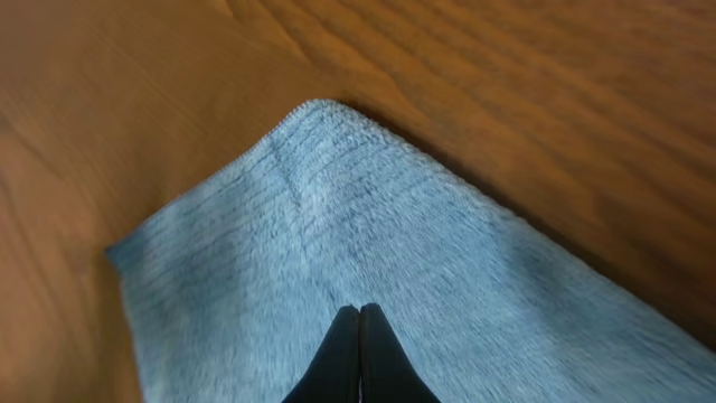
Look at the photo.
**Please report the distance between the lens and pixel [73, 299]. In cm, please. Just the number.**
27.4

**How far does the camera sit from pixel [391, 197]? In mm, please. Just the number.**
181

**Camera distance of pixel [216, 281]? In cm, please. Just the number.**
21.9

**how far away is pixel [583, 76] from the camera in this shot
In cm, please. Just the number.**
15.5

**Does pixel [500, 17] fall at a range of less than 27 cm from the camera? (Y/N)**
Y

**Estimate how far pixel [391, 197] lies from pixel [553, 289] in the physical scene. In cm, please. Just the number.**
8.1

